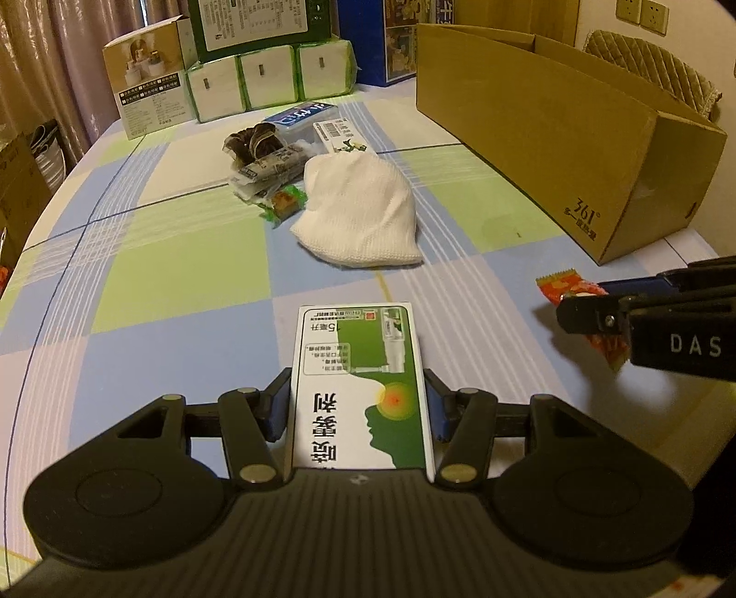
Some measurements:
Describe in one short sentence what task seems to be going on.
A gripper seems to be picking up a small green-and-white box from a table.

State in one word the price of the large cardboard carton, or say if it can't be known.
Unknown

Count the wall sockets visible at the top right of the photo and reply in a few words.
Two wall sockets

Tell me the distance between the spot at (363, 330) and the green-and-white spray box at (362, 387). (in cm)
2.8

What's the range from the camera to the spot at (354, 350) in cm?
14.6

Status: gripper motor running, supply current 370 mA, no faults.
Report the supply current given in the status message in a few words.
370 mA

